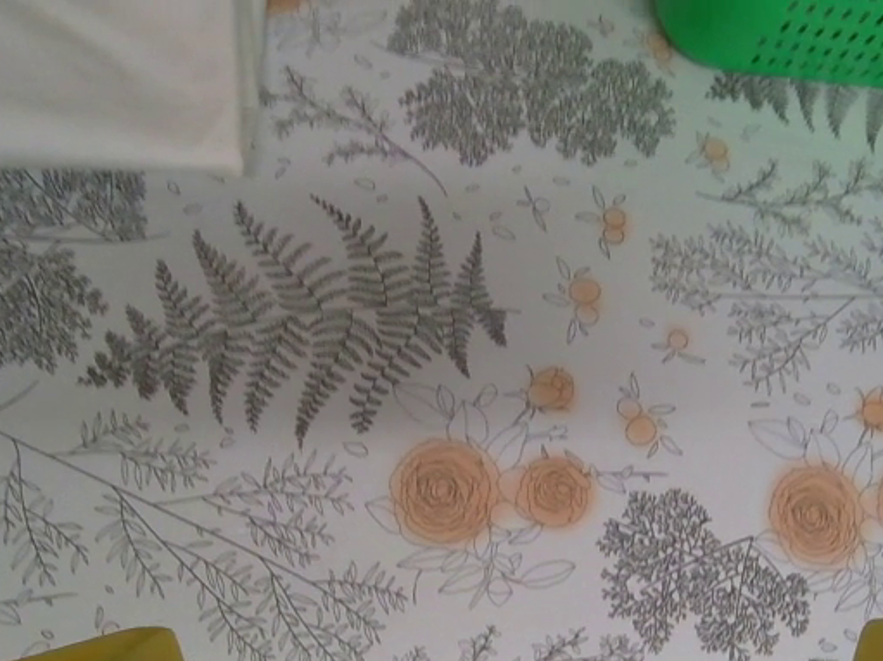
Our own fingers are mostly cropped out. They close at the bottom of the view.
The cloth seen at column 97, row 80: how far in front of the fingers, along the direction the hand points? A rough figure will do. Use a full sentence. The along-axis distance from the fingertips to the cloth seen at column 97, row 80 works out to 0.20m.
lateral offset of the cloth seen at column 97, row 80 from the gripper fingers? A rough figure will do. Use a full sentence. Laterally, the cloth seen at column 97, row 80 lies away from the gripper tips by 0.15m to the left.
